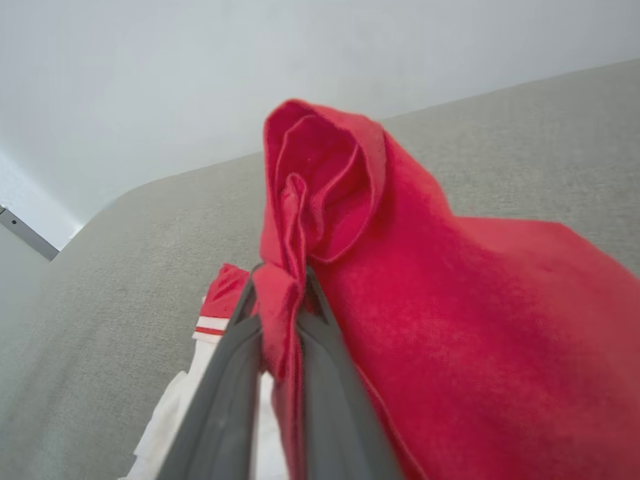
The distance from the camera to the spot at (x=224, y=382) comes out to 0.07 meters.
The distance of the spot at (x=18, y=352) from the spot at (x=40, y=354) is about 0.05 meters.
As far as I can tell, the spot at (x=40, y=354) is 0.30 meters from the camera.
